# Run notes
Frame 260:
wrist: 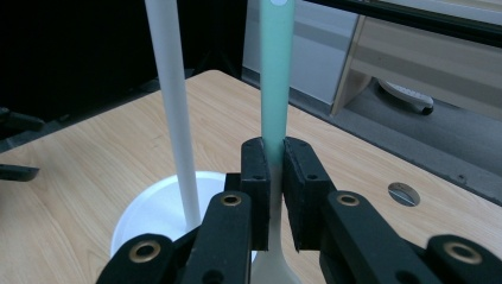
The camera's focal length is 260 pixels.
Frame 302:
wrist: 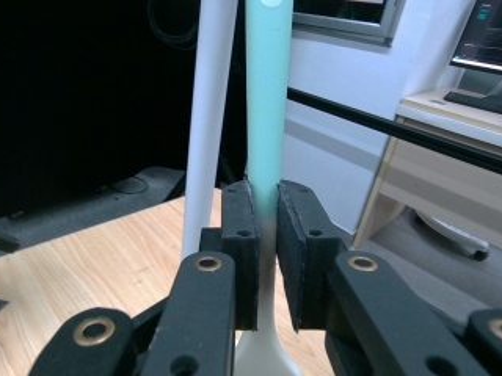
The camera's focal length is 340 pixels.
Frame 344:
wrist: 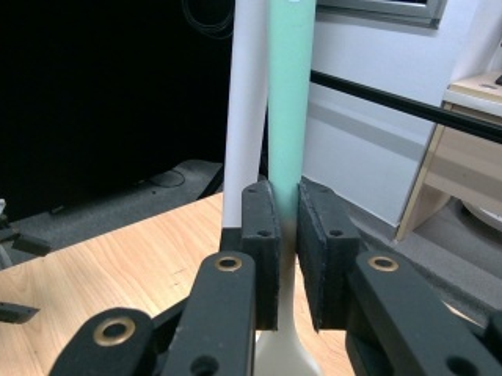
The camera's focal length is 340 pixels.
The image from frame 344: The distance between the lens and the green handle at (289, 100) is 8.6 cm.
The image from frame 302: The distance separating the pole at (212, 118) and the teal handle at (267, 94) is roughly 11.2 cm.
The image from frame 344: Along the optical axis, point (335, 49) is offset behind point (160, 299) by 108.3 cm.
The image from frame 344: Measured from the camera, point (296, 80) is 8.4 cm away.
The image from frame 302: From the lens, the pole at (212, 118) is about 19.5 cm away.
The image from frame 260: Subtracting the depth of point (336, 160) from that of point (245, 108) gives 11.5 cm.
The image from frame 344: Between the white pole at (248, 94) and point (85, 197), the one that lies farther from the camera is point (85, 197).
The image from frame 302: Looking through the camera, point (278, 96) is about 8.7 cm away.
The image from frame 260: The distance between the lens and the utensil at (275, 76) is 8.4 cm.
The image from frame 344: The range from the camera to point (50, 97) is 131.5 cm.
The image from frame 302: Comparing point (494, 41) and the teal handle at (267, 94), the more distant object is point (494, 41).
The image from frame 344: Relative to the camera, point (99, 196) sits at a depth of 169.9 cm.
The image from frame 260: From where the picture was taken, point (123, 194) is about 39.0 cm away.
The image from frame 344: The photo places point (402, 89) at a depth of 136.4 cm.
